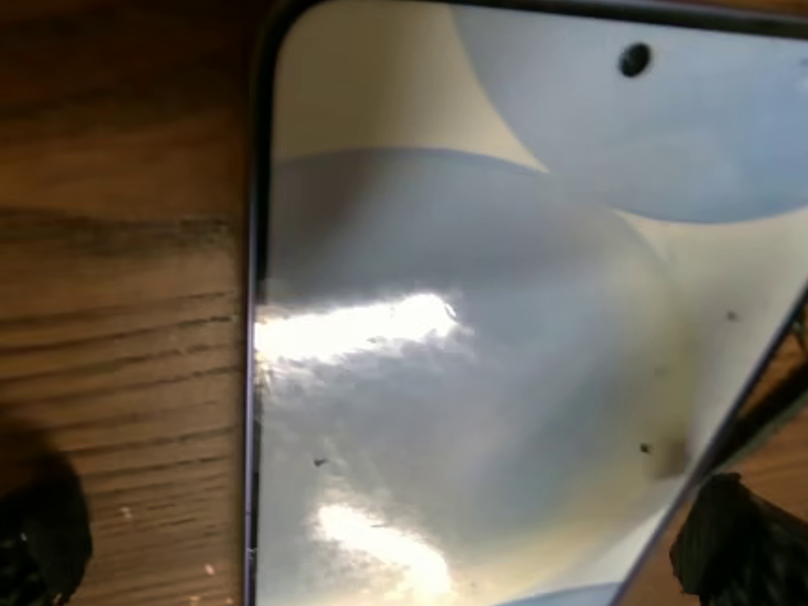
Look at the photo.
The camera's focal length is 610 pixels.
1. In the image, to point at the phone, up or down for the end effector?
Up.
2. Must the jaws be moved left so they line up with the phone?
No.
